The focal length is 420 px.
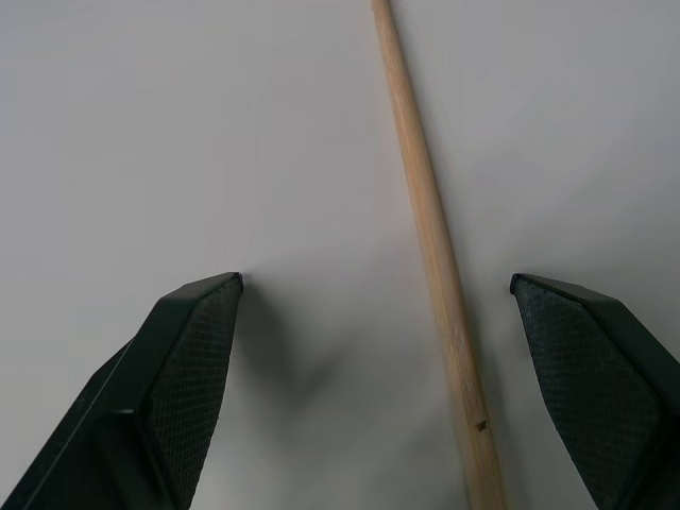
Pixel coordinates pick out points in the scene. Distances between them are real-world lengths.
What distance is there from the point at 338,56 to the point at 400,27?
0.02 metres

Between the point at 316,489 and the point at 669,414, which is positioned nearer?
the point at 669,414

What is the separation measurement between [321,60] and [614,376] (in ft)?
0.35

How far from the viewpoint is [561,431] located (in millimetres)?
80

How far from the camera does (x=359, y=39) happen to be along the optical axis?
4.81 inches

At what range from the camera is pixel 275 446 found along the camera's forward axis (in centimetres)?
9.4

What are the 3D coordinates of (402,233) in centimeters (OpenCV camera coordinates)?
(1.6, -0.6, 10.6)

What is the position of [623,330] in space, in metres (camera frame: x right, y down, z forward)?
(0.047, 0.012, 0.068)

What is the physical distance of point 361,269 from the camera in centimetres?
10.5

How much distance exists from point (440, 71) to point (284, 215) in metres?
0.06

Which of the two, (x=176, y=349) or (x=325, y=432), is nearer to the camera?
(x=176, y=349)

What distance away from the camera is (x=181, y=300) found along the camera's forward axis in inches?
2.96

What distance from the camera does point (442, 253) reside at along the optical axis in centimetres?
10.2

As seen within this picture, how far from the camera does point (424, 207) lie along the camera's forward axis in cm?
10.6

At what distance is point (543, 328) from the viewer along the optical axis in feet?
0.28

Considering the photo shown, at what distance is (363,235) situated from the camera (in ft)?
0.35

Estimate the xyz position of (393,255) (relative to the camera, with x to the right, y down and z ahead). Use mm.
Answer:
(14, -1, 105)

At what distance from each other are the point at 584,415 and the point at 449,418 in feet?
0.10

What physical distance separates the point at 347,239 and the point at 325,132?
32mm

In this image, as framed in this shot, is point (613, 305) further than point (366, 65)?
No

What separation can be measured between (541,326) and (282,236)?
6.3 cm
